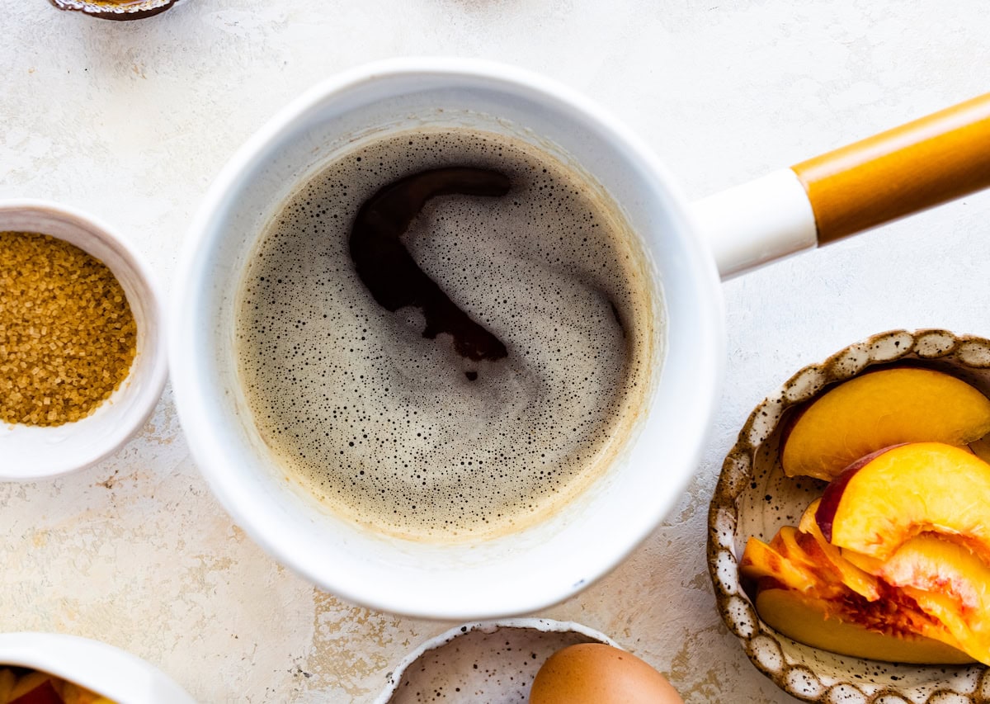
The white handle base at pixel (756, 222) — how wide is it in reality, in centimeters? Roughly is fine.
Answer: 2 cm wide.
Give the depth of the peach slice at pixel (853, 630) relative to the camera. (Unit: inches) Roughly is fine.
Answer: About 17 in from the camera.
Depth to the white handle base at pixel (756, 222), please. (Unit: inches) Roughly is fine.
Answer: Around 14 in.
